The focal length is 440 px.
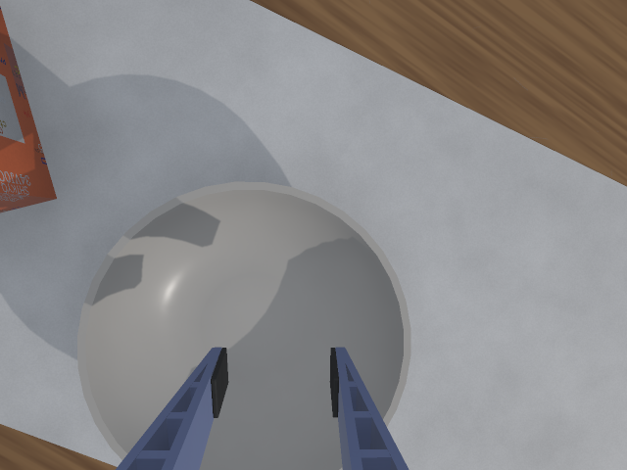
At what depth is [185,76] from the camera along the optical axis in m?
0.201

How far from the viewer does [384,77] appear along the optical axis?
0.210 metres

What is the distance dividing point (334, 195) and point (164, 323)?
0.322 ft

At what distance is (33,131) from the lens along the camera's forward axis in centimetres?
19.2

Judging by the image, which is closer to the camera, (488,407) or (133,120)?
(133,120)

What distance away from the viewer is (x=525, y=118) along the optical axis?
0.218 metres

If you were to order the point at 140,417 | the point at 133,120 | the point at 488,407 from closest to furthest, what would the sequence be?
the point at 140,417 < the point at 133,120 < the point at 488,407

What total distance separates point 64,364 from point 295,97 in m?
0.164

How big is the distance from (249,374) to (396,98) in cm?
14.9

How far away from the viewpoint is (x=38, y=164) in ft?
0.618

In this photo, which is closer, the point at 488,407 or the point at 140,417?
the point at 140,417

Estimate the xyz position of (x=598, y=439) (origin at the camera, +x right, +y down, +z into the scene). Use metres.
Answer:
(0.148, 0.106, 0.226)

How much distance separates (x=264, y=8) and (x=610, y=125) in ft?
0.602

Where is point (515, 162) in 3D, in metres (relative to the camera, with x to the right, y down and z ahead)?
(0.101, -0.036, 0.217)

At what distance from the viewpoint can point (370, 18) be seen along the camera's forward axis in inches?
8.26

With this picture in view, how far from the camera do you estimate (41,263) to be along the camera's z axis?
0.197m

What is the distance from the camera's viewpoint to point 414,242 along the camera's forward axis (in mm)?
214

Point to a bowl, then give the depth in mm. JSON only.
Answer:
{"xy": [252, 303], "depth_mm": 203}
